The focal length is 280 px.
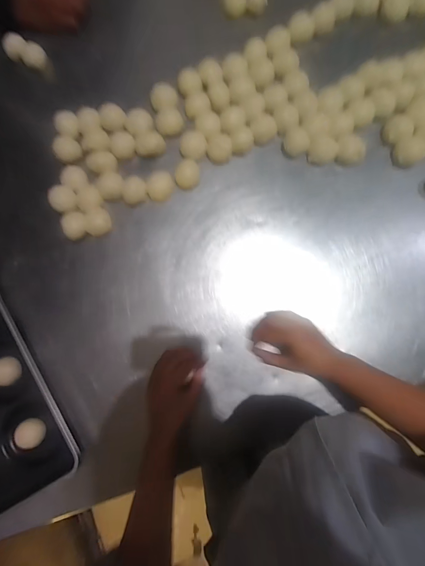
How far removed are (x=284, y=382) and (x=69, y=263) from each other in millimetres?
426

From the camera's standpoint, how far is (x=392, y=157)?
0.492 meters

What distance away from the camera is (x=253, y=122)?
1.647 ft

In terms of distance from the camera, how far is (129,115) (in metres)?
0.507

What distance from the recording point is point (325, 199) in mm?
501

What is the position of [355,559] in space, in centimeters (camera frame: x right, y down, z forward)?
(8.3, 16.1, 16.6)

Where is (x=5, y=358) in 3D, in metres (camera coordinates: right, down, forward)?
(-0.359, 0.131, 0.492)

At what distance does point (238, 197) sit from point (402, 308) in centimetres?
33.8

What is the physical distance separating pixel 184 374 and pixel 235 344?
3.96 inches

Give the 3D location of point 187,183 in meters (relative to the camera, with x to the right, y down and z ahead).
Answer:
(-0.044, -0.178, 0.506)

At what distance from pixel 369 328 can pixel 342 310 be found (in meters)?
0.052

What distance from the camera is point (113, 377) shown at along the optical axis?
19.36 inches

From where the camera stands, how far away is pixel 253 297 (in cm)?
49.9

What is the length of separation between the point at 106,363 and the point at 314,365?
0.344m

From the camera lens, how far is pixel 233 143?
1.614 feet

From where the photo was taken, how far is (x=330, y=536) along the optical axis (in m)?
0.180

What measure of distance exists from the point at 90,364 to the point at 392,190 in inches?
23.86

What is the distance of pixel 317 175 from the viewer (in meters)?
0.501
